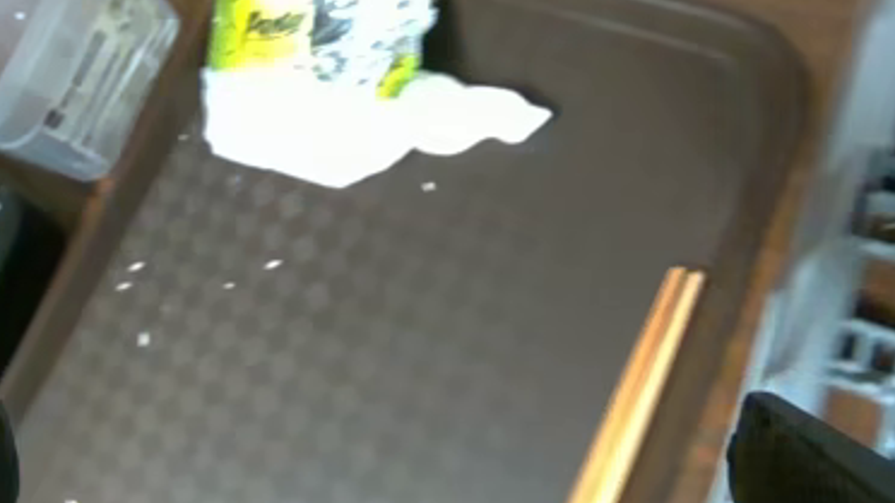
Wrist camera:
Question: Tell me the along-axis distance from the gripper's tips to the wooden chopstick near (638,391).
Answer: 6.9 in

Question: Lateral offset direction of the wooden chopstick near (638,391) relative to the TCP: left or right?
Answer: Right

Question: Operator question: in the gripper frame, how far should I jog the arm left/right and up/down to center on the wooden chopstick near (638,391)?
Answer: Right 4.0 in, down 5.3 in

